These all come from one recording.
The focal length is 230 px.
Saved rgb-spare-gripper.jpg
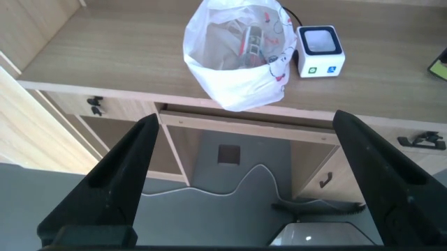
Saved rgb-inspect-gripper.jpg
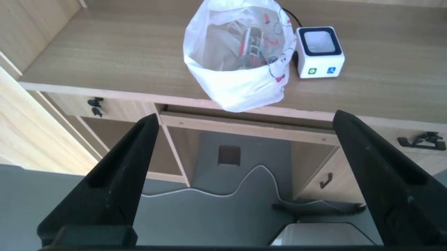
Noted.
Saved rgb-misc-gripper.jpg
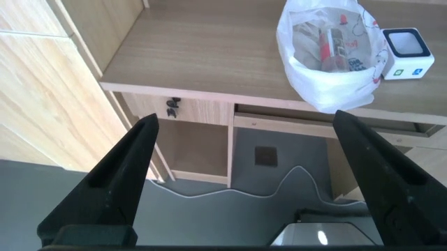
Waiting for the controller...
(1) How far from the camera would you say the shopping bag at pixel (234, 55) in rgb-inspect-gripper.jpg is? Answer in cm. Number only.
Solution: 55
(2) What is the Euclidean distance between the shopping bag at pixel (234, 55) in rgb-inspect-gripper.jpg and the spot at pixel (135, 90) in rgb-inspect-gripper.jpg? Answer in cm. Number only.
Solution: 24
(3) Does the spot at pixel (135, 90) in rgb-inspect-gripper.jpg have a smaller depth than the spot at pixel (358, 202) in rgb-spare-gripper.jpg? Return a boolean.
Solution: True
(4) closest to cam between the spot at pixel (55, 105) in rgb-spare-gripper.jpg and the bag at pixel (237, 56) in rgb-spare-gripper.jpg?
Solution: bag at pixel (237, 56) in rgb-spare-gripper.jpg
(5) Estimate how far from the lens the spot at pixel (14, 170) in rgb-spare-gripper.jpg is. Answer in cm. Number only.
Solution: 111
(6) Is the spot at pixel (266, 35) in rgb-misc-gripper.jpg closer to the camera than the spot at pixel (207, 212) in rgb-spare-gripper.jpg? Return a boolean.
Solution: True
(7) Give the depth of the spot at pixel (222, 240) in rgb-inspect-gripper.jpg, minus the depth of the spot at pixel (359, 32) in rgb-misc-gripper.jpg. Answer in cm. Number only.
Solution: 42
